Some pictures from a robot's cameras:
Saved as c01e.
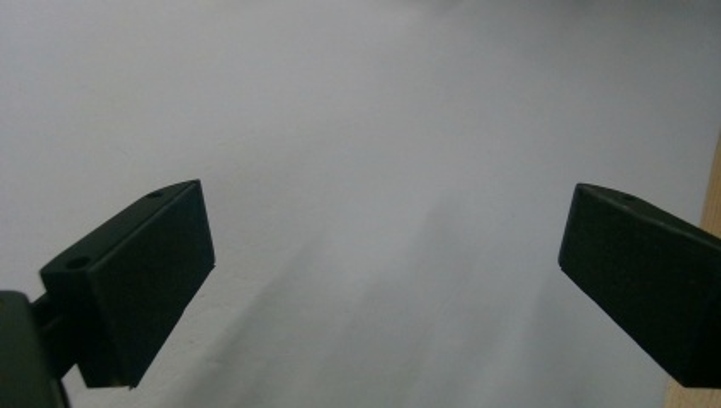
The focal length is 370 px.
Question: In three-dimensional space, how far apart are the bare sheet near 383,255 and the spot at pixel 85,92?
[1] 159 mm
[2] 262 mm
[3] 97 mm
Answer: 1

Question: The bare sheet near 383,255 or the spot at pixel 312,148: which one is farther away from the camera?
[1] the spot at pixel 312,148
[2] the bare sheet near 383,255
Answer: 1

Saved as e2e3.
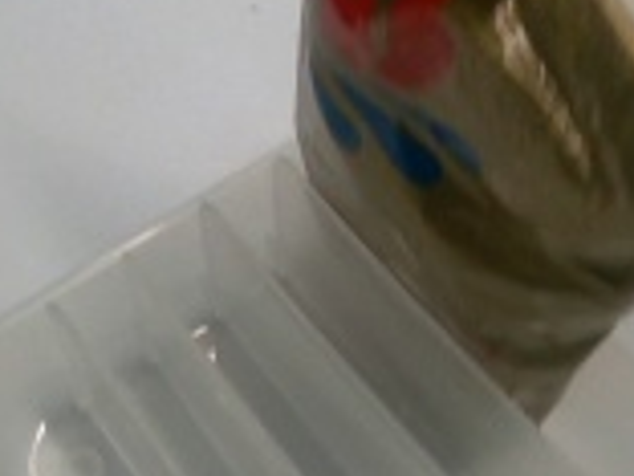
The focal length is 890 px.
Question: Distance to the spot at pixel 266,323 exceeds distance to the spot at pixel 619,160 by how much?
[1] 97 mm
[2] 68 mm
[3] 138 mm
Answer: 3

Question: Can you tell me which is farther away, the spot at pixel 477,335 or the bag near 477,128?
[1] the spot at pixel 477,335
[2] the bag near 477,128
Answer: 1

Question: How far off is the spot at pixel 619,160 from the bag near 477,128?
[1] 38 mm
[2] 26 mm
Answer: 2

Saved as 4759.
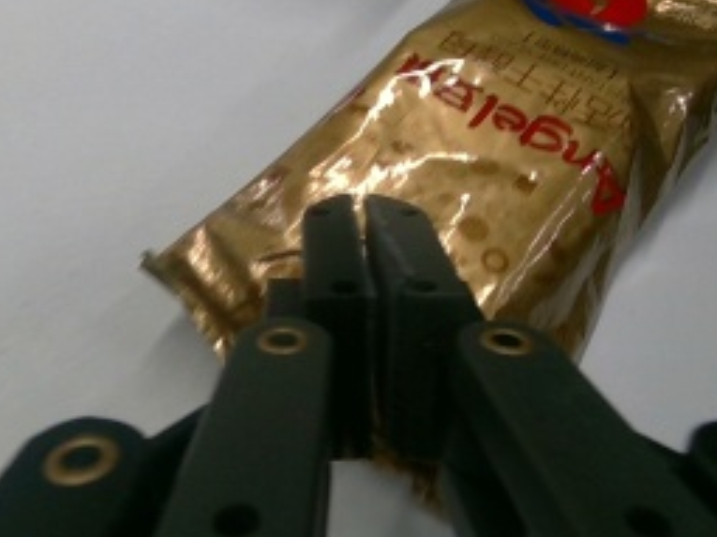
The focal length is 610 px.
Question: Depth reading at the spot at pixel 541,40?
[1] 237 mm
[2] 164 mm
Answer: 2

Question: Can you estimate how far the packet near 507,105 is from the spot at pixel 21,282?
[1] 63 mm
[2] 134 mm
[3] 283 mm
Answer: 2

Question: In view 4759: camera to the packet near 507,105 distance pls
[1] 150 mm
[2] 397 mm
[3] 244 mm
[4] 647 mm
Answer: 1

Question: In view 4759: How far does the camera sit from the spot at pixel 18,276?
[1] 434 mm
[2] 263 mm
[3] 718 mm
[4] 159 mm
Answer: 4

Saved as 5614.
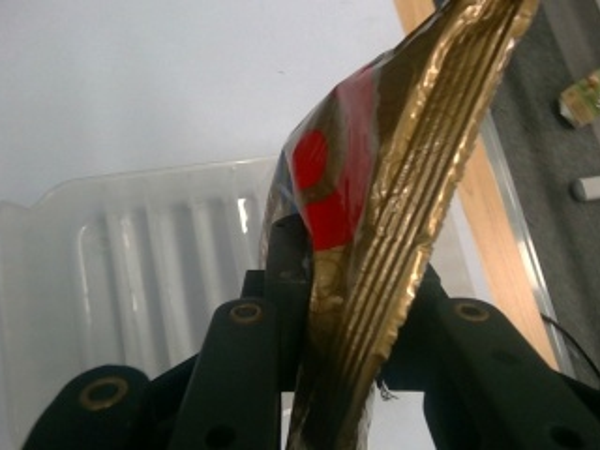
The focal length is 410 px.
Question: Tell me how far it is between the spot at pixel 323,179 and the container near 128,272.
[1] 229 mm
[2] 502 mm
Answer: 1

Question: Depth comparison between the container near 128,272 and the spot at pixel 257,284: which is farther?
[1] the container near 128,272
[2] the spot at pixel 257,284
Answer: 1

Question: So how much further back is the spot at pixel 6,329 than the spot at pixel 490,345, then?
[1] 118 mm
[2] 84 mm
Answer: 1

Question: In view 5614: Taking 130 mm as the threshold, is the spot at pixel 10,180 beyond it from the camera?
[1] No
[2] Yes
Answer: 2

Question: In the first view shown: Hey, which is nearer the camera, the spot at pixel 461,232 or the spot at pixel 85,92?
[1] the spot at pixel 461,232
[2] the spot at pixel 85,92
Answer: 1

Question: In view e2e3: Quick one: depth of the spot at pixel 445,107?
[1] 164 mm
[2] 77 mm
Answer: 1

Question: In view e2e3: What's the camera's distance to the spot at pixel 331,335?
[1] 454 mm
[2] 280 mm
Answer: 2

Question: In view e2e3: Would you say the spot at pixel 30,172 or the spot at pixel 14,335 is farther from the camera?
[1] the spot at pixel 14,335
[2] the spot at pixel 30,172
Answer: 2

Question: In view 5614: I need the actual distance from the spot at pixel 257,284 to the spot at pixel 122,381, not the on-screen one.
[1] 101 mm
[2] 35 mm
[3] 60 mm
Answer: 2

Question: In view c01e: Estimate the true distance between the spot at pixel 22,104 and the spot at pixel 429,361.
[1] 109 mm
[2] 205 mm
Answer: 2

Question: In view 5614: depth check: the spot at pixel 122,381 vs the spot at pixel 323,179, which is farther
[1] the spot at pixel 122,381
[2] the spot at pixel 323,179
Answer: 2

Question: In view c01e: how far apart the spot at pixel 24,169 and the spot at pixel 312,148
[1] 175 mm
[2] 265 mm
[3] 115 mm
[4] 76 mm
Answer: 3

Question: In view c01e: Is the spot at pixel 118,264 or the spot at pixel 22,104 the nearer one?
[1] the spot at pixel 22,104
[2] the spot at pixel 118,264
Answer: 2

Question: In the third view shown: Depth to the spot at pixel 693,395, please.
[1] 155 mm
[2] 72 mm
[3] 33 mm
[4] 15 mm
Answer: 1

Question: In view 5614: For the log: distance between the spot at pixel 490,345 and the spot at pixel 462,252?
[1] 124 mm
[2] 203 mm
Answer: 2

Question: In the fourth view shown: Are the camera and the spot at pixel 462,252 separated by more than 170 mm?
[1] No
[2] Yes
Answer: 2

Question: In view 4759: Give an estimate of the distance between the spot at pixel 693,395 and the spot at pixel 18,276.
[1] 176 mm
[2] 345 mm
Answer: 1

